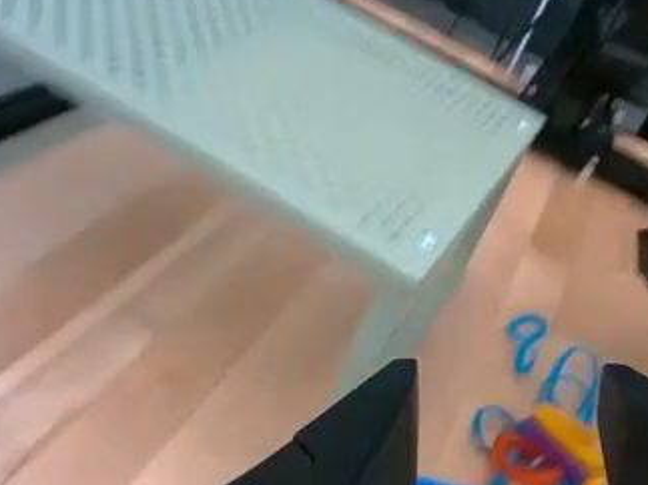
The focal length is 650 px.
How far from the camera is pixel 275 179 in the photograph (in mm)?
316

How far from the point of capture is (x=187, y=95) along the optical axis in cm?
34.5

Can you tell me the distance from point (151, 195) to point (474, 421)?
288mm

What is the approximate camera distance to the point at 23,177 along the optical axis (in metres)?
0.49

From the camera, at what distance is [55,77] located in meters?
0.33

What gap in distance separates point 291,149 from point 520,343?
27.4cm

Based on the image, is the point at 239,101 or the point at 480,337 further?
the point at 480,337

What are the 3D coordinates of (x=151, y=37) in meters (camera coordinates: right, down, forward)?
(-0.089, -0.110, 0.375)

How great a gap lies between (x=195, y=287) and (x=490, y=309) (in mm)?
235

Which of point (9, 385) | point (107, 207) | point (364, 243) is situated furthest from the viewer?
point (107, 207)

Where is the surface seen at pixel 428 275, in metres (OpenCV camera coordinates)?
(0.050, 0.016, 0.304)

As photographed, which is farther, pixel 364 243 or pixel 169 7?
pixel 169 7

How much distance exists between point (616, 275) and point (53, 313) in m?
0.50

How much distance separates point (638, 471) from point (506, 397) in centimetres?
40.1

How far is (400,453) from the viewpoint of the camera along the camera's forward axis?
0.272 feet

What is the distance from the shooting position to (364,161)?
351 millimetres

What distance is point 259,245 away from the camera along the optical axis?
0.51 meters

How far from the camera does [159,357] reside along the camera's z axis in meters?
0.41

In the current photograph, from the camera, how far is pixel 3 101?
53.3cm

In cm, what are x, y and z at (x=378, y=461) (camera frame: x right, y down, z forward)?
(0.6, 2.5, 7.2)

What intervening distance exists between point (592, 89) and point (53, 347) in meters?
0.61

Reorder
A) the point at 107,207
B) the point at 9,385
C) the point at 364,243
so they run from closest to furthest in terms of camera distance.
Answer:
the point at 364,243 → the point at 9,385 → the point at 107,207
